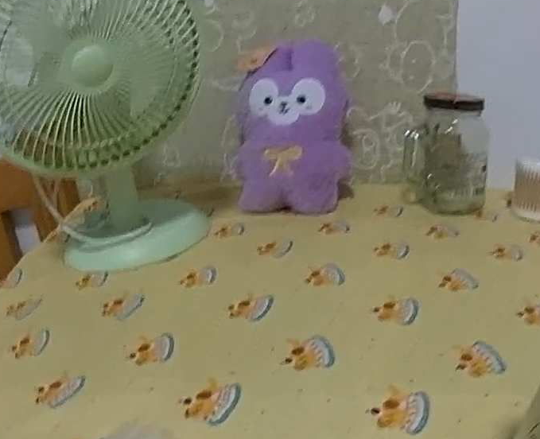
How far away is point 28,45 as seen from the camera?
1.201 feet

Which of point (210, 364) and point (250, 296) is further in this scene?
point (250, 296)

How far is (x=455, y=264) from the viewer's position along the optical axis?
1.421ft

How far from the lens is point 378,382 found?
0.290 metres

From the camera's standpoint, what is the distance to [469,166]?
535 millimetres

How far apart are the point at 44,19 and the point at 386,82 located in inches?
16.77

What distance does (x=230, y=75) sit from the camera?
64.8cm

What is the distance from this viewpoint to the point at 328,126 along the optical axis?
22.42 inches

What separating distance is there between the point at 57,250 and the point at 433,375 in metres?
0.458

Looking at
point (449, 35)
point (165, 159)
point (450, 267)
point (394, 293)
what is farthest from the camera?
point (165, 159)

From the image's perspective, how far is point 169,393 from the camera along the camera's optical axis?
29.7 centimetres

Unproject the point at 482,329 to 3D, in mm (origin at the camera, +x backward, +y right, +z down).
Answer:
(-333, 158, 76)

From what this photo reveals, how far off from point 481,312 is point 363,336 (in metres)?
0.101

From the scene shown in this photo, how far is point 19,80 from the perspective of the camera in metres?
0.372

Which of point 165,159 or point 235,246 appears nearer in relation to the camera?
point 235,246

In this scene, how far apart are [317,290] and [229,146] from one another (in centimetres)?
33.5

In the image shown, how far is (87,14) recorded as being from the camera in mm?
374

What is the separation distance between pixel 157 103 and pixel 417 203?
339 mm

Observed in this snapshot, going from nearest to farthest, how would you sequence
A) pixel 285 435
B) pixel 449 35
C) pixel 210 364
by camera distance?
pixel 285 435
pixel 210 364
pixel 449 35

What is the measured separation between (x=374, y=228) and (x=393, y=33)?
0.276 metres

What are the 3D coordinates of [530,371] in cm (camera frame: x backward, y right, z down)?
(-28.2, 17.4, 9.2)

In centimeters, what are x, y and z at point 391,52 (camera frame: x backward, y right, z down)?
(-61.2, 15.3, -22.8)

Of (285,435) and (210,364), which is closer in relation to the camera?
(285,435)
